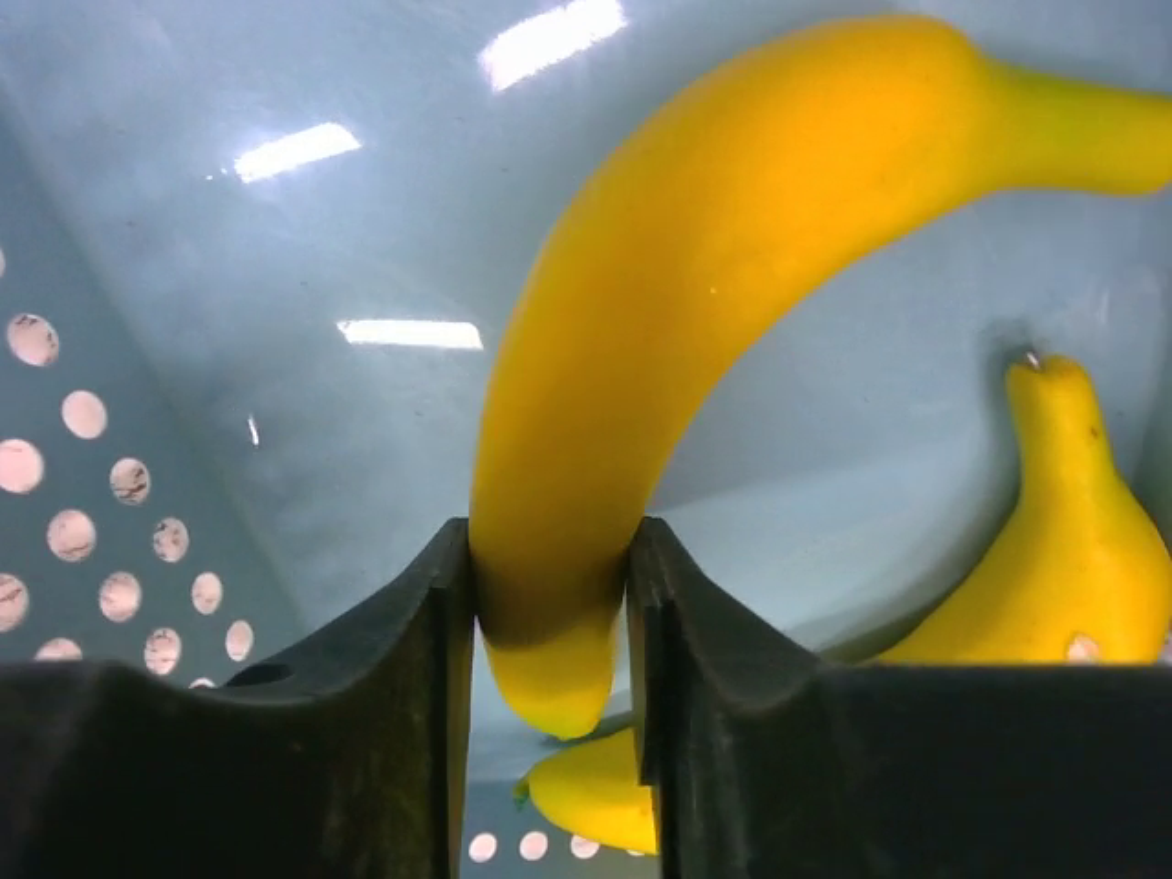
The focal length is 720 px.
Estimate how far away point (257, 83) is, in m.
0.116
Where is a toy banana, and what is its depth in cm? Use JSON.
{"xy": [852, 129], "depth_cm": 8.5}
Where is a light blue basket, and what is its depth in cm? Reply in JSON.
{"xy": [275, 312], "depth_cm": 13.7}
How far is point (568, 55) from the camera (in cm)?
11.1
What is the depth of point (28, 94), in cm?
12.1
